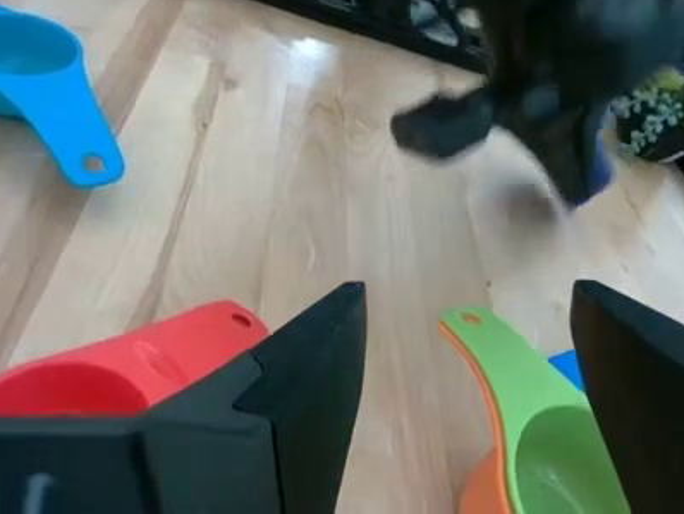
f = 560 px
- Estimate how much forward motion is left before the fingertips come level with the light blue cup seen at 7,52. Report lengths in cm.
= 22.4
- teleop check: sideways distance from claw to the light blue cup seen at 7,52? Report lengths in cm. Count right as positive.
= -23.8
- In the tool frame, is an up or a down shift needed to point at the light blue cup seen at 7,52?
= up
